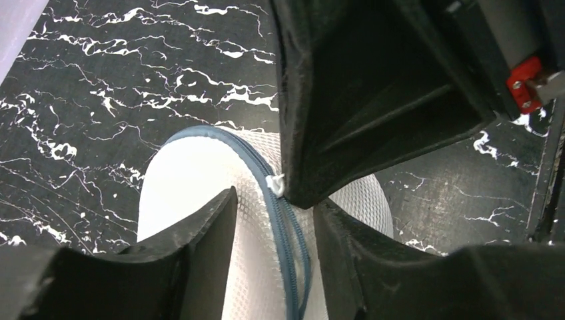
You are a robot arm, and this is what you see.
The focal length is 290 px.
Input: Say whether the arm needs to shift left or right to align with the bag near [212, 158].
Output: Left, as far as I can tell.
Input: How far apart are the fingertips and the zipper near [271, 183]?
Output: I estimate 2.6 cm.
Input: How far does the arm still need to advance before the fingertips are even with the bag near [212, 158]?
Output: About 2.3 cm, forward only.
